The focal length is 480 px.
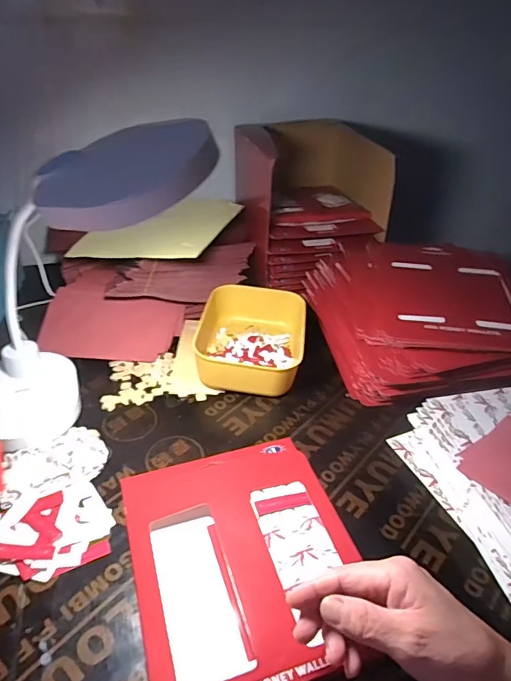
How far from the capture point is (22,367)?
23.13 inches

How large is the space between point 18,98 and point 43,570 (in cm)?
117.1

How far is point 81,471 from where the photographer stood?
501 mm

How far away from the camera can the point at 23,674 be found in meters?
0.358

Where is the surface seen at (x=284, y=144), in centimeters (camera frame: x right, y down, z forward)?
(5.2, -35.6, 86.6)

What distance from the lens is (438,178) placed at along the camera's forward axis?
3.158ft

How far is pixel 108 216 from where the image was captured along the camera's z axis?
28.4cm

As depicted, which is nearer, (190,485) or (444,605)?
(444,605)

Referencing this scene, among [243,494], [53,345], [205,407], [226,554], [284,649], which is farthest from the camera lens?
[53,345]

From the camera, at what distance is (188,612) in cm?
38.7

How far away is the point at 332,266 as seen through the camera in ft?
2.482

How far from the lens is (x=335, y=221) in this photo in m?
0.826

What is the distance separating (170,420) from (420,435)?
0.954 ft

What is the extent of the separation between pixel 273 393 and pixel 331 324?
0.515 feet

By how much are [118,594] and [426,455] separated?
34.1 cm

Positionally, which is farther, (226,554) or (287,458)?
(287,458)

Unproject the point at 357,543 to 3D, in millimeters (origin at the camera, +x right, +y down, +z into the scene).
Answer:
(97, 193, 452)

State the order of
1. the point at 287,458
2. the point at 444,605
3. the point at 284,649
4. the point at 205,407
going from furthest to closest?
the point at 205,407 > the point at 287,458 > the point at 284,649 > the point at 444,605

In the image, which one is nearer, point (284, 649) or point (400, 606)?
point (400, 606)

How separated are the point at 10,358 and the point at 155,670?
0.393 metres

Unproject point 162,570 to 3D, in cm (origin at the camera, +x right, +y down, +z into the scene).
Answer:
(-8.1, 20.1, 41.6)

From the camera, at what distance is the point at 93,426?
56.5cm

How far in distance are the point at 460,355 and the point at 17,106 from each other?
120.6 centimetres
